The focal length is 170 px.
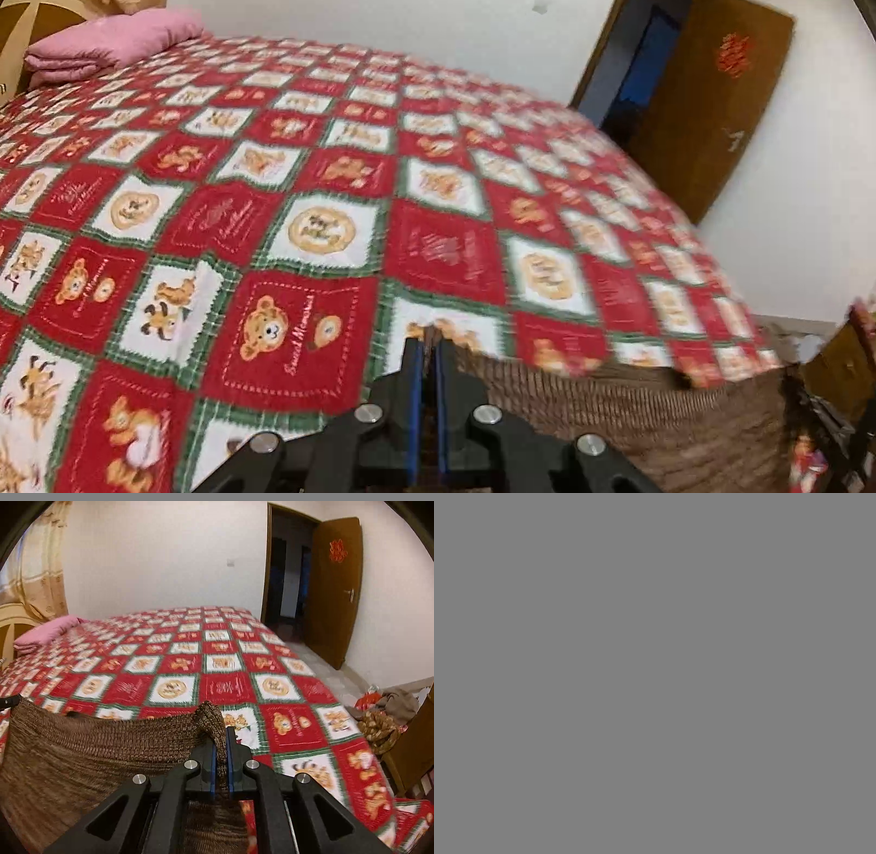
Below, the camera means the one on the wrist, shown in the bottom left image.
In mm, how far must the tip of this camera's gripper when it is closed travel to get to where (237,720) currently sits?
110

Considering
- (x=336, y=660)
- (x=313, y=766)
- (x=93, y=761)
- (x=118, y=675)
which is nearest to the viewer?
(x=93, y=761)

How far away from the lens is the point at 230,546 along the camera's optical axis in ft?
4.520

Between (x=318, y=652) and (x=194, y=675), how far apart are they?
2.254 metres

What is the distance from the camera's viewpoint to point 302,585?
2880 mm

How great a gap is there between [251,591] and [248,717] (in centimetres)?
193.5

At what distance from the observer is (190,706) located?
0.257 metres

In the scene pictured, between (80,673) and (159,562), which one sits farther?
(159,562)

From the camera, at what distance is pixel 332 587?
1421mm

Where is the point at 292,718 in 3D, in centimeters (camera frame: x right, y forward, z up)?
(11.5, 24.0, -4.8)

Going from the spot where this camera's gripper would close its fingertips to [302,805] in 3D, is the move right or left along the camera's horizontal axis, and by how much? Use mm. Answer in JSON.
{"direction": "right", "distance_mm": 32}

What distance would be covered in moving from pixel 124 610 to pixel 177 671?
5.987 ft

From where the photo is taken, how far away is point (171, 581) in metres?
1.530

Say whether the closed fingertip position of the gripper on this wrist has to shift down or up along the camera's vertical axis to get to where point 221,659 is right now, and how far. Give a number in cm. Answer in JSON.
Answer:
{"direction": "up", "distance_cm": 10.2}

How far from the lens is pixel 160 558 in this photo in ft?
4.410

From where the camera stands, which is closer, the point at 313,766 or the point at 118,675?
the point at 313,766

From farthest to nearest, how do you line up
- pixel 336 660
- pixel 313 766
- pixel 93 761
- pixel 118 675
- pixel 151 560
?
pixel 336 660 > pixel 151 560 > pixel 118 675 > pixel 313 766 > pixel 93 761

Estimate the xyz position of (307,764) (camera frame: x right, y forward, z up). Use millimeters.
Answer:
(112, 173, -96)

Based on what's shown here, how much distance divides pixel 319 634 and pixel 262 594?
0.942 m

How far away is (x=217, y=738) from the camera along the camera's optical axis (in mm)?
100

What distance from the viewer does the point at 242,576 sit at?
1.606m

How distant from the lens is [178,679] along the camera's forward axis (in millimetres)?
316

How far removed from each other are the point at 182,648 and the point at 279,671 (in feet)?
0.860

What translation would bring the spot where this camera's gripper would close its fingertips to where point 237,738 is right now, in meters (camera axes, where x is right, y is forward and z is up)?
(0.024, 0.080, -0.029)

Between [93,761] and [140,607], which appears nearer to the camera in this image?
[93,761]

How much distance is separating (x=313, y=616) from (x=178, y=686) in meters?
2.427

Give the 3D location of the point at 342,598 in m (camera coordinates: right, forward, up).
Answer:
(1.434, 1.316, 1.038)
